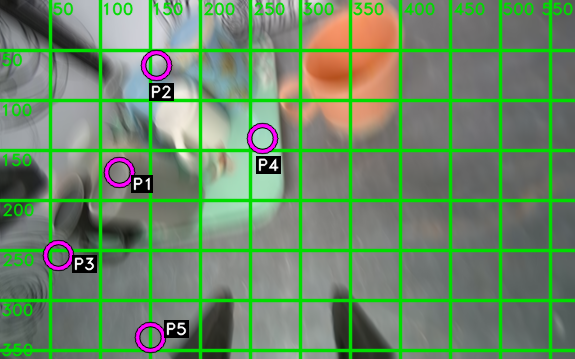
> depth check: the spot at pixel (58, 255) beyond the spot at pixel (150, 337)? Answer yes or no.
Yes.
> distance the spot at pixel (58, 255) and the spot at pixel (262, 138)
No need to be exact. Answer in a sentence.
The straight-line distance between the spot at pixel (58, 255) and the spot at pixel (262, 138) is 60 cm.
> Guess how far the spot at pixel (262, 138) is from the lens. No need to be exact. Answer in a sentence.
The spot at pixel (262, 138) has a depth from the camera of 33 cm.
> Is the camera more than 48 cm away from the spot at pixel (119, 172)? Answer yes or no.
No.
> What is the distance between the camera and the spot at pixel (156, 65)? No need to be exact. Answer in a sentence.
The camera sees the spot at pixel (156, 65) at a depth of 58 cm.
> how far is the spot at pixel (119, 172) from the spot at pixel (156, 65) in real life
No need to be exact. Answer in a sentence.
The Euclidean distance from the spot at pixel (156, 65) to the spot at pixel (119, 172) measures 46 cm.
